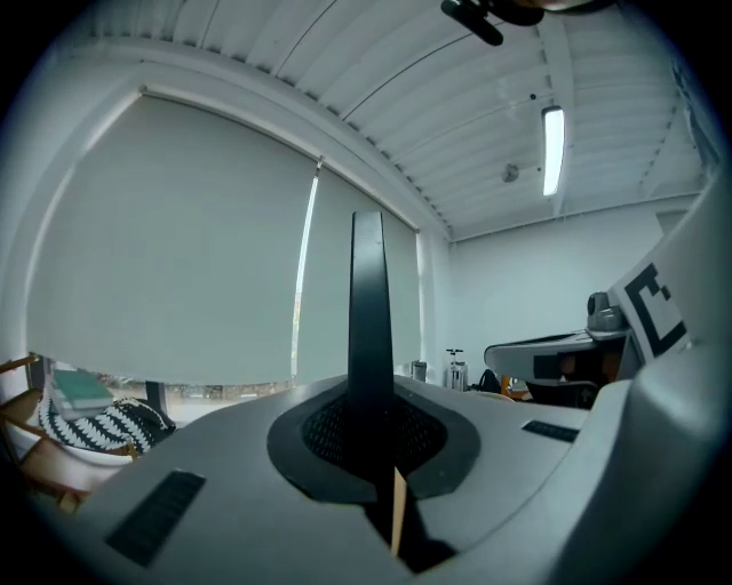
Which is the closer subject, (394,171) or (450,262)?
(394,171)

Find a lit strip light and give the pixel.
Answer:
(554, 149)

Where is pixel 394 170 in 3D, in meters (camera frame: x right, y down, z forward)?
(0.340, -1.424, 1.781)

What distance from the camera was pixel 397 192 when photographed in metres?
2.003

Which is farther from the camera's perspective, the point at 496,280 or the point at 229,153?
the point at 496,280

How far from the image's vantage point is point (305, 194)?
1.289 metres

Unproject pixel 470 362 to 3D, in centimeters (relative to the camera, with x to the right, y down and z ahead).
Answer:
(189.1, 129.1, 268.7)

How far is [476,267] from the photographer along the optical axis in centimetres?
291.7

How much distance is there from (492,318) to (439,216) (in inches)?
79.19

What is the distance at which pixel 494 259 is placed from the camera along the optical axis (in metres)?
2.710

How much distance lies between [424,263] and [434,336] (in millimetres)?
1095

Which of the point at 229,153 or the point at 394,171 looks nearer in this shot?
the point at 229,153

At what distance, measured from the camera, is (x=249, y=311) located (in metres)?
0.931

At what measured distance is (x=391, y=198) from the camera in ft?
6.505

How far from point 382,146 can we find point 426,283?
6.167 ft

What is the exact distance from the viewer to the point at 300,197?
4.097 feet

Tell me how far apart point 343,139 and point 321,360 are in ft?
6.428

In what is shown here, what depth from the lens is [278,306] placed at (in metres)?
1.066
